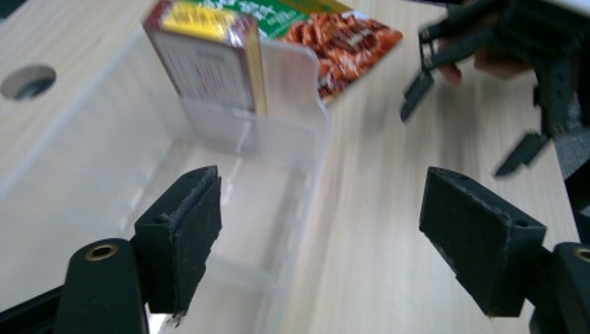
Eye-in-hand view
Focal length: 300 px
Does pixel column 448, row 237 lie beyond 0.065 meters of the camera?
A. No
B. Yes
B.
